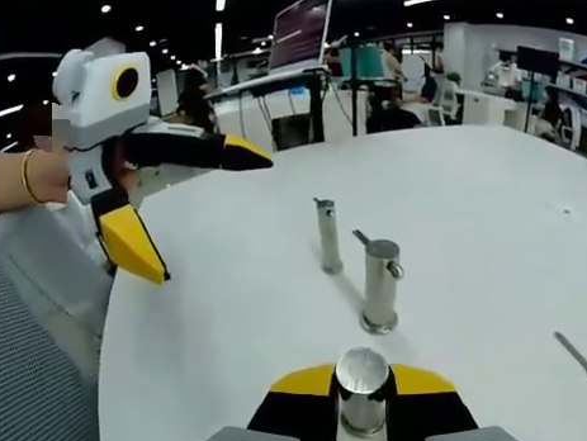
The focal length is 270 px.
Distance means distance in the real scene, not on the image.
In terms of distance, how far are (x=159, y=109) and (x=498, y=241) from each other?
5.524 meters

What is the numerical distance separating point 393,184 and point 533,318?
263mm

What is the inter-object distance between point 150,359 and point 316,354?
133 millimetres

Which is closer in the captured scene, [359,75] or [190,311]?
[190,311]

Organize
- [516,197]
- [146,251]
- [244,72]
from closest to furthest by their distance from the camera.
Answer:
[146,251], [516,197], [244,72]

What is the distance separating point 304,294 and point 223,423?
0.384 ft

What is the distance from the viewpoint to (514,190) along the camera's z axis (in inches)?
11.97

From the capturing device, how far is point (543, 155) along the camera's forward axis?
1.500ft

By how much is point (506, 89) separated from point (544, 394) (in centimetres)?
474.4

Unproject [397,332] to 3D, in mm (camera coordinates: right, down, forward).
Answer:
(68, 75, 159)

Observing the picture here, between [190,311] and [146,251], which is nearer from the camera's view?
[146,251]

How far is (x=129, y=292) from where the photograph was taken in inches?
9.61

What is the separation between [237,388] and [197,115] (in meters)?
3.500

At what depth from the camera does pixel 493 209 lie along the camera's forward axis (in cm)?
26.8

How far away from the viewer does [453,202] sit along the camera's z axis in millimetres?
295

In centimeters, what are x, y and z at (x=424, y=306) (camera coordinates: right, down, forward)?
(9.4, 6.2, 17.2)

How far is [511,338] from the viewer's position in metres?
0.125

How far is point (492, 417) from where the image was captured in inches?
3.43

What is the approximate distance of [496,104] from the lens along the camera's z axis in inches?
93.64

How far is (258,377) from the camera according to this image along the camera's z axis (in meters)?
0.149

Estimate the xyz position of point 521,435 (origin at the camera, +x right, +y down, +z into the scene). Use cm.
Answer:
(11.8, 11.8, 6.9)

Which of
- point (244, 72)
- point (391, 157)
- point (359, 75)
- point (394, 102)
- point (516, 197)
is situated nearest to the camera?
point (516, 197)

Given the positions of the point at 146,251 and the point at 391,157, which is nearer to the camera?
the point at 146,251
